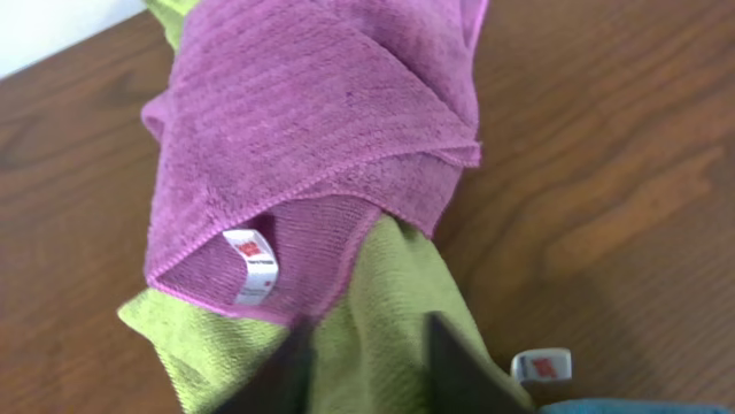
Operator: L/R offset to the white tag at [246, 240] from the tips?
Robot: Left: 0.050 m
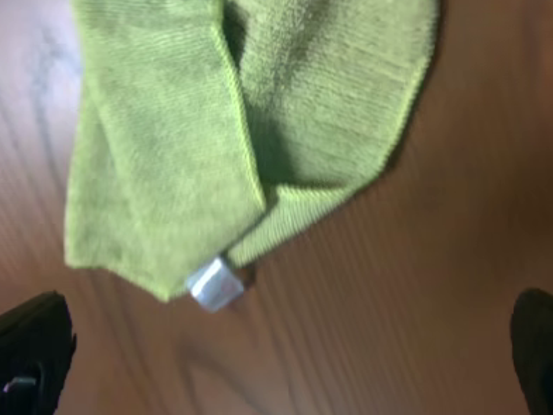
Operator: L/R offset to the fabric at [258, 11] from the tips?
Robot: Left: 0.013 m
